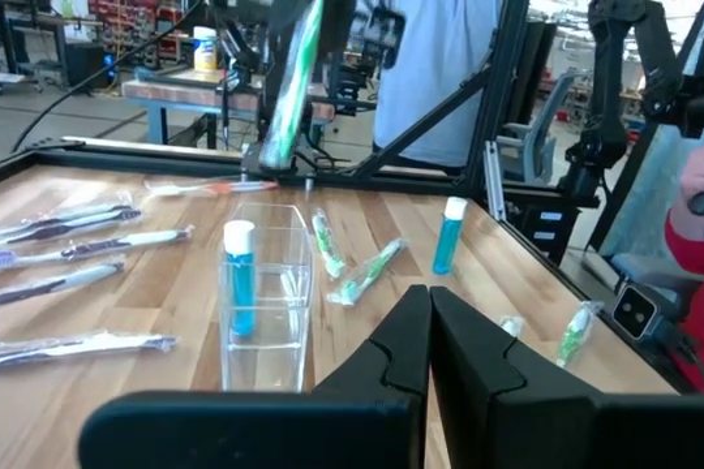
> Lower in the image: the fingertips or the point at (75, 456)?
The point at (75, 456)
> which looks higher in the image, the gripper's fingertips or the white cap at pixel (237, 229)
The white cap at pixel (237, 229)
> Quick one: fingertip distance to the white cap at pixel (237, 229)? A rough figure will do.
28 centimeters
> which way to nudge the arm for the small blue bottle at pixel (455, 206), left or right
Right
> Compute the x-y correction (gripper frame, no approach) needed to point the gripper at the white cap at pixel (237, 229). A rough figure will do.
Left 14 centimeters, down 6 centimeters
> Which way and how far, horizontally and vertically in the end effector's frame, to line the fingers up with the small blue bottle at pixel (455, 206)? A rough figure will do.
Right 7 centimeters, down 9 centimeters
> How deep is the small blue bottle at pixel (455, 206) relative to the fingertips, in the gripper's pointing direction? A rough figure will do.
41 centimeters
